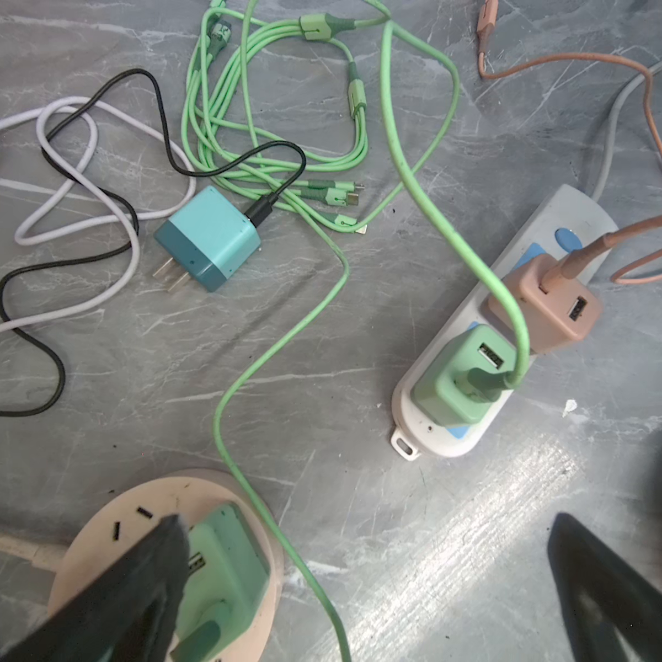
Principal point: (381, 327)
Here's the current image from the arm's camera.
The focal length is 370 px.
xyz of the teal charger relative to the camera, in metres, axes x forward, y left, z up.
=> 0.214, 0.093, 0.046
what's the x/y/z offset of the plug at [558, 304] from the fingertips in metres? camera axes: x forward, y left, z up
=> 0.080, -0.089, 0.059
